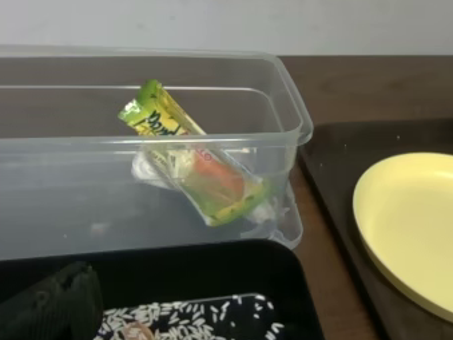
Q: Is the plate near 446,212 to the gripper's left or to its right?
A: right
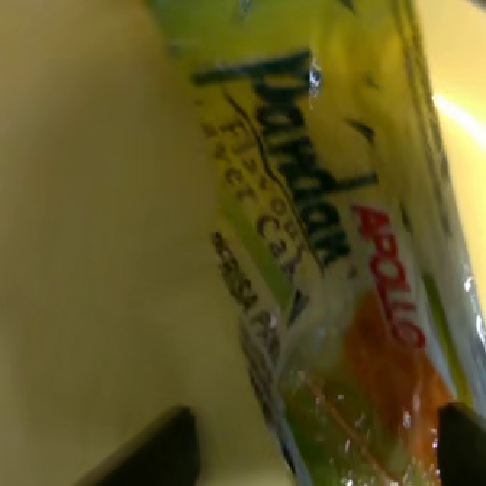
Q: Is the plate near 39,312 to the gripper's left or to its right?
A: left
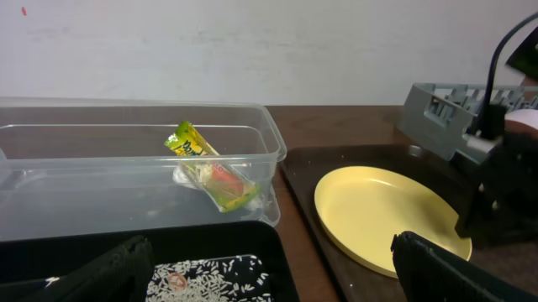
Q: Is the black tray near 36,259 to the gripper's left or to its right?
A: left
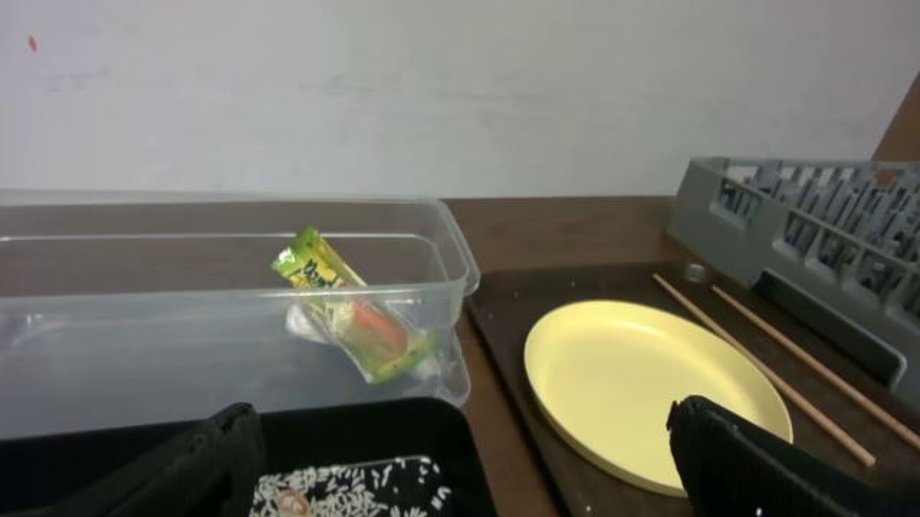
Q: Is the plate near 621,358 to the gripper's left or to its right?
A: right
